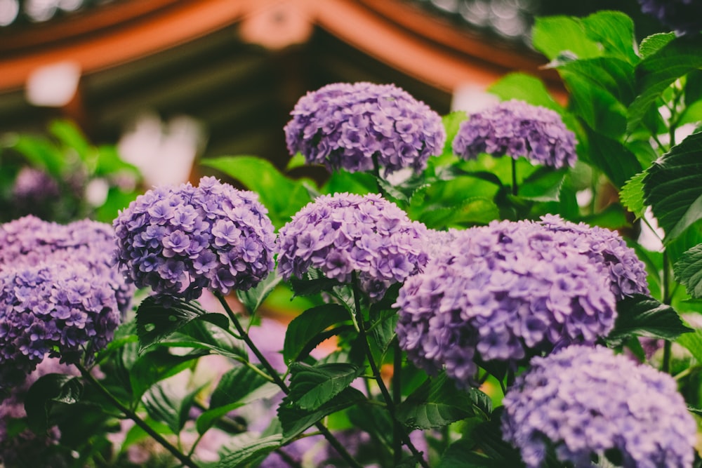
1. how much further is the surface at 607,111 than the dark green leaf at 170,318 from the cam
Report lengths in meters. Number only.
0.213
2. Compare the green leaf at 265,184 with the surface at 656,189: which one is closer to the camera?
surface at 656,189
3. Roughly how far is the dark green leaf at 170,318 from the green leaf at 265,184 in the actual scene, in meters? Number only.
0.287
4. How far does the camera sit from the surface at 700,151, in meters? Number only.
0.891
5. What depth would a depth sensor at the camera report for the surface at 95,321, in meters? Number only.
0.965
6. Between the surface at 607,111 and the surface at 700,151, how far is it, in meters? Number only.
0.238
